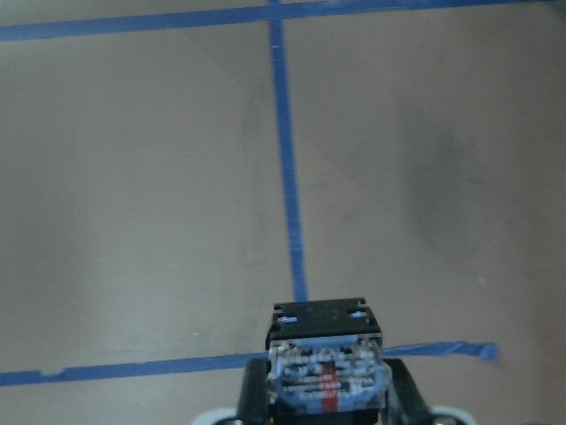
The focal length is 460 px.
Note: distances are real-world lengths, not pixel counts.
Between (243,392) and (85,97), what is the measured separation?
0.26 m

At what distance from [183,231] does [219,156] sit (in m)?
0.06

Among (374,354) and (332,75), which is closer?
(374,354)

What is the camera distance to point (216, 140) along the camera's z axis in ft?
1.04

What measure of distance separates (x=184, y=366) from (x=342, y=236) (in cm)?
14.5

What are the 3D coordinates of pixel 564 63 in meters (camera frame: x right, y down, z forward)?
(0.189, -0.100, 0.307)

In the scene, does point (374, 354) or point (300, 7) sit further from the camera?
point (300, 7)

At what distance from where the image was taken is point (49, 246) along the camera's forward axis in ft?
1.06

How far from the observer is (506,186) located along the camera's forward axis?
12.29 inches

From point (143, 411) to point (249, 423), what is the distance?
248 millimetres

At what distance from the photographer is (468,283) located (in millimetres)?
316

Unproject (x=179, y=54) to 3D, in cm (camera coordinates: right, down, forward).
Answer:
(-7.0, -10.7, 31.5)

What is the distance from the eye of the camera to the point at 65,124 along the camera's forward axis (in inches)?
12.57

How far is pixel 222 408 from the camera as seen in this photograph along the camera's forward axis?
32.3 cm

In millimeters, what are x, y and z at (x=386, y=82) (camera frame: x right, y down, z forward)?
(70, -88, 311)

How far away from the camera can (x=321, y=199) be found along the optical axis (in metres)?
0.32

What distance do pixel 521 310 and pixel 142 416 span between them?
0.28 metres

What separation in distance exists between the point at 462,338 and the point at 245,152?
7.84 inches

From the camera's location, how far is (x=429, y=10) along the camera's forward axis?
1.011 feet

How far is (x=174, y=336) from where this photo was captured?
325 millimetres
